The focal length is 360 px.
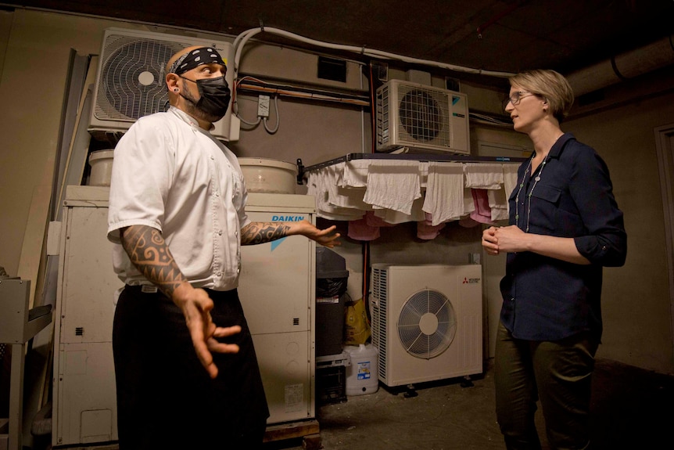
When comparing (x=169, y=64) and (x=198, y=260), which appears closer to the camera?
(x=198, y=260)

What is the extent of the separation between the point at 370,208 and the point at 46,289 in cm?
197

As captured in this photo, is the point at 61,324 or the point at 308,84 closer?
the point at 61,324

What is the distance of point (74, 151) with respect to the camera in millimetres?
2182

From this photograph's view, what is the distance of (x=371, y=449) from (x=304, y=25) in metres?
2.75

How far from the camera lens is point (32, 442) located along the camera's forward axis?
1.81 m

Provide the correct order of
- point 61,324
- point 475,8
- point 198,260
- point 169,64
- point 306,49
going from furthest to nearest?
point 306,49 → point 475,8 → point 61,324 → point 169,64 → point 198,260

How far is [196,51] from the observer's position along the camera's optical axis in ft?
3.85

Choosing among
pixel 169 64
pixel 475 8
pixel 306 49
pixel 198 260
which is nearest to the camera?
pixel 198 260

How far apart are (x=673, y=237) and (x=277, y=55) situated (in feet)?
11.2

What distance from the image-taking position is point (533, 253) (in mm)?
1228

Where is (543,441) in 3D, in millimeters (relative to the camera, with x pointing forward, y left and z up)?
(1979, -1143, -1193)

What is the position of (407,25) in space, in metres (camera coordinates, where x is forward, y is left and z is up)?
(2.58, -0.51, 1.44)

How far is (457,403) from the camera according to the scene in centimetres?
246

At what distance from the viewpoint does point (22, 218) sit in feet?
7.11

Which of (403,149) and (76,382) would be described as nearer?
(76,382)

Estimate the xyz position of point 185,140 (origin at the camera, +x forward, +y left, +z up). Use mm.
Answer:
(1035, 438, 244)

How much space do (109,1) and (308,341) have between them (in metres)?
2.47

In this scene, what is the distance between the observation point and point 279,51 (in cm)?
278

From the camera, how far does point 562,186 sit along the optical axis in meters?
1.15

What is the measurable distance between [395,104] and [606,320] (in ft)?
9.08

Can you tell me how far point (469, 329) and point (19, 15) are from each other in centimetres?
375

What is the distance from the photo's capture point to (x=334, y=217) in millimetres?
2635
